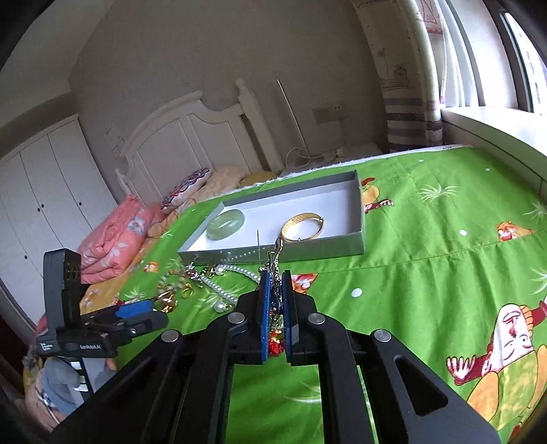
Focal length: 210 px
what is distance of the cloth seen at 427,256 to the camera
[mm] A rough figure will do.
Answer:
170
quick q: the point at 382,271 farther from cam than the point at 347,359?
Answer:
Yes
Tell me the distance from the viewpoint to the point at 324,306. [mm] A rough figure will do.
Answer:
184
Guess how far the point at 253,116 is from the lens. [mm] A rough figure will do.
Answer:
1017
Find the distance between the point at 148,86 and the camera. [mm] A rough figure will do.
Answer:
1046
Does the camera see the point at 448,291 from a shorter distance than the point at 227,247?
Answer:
Yes
